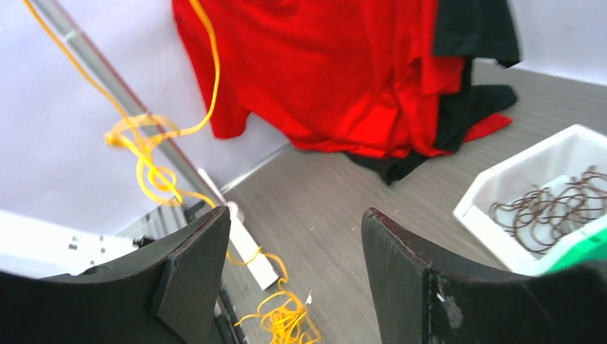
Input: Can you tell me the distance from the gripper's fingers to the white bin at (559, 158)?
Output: about 17 inches
